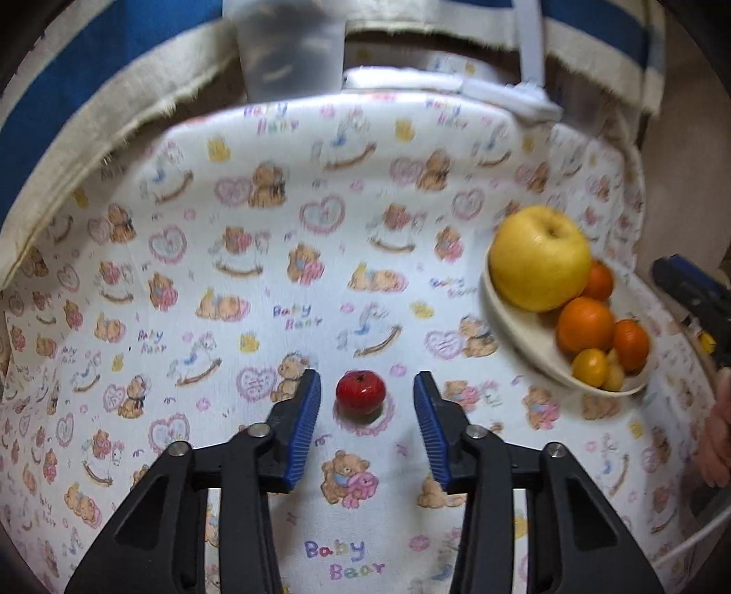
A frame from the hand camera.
From where the picture was taken, pixel (565, 223) is about seventeen centimetres away.
Pixel (162, 351) has a depth from the camera of eighteen centimetres.
Measured from the camera, pixel (266, 320) sits behind the small red fruit at (360, 392) by six centimetres.
In the depth comparison of pixel (252, 275) and the apple at (539, 264), the closer one is the apple at (539, 264).
The distance between the camera and the plate at (526, 341) comes out to sixteen centimetres.
Looking through the camera, pixel (334, 244) is about twenty-three centimetres away.
The distance from the plate at (526, 341) to the small red fruit at (360, 392) is eleven centimetres.
